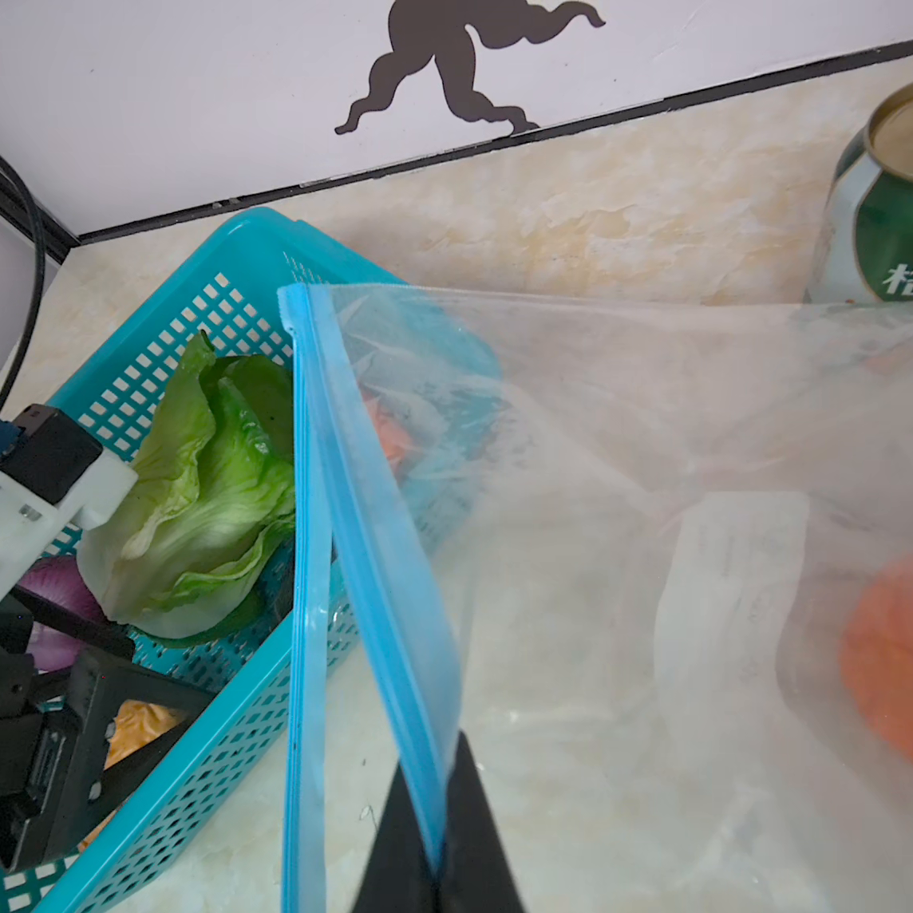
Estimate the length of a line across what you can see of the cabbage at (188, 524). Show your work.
Physical span ≈ 16.2 cm
Edges: (140, 630), (266, 357)
Span in pixels = √((266 - 140)² + (630 - 357)²) = 301 px
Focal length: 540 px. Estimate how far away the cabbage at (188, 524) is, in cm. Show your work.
Depth = focal length · physical span / span in pixels = 540 · 16.2 / 301 = 29.1 cm
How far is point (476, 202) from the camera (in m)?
0.442
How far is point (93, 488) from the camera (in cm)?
23.5
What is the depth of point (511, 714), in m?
0.266
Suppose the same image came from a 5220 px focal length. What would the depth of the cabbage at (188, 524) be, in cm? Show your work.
Depth = focal length · physical span / span in pixels = 5220 · 16.2 / 301 = 280.9 cm
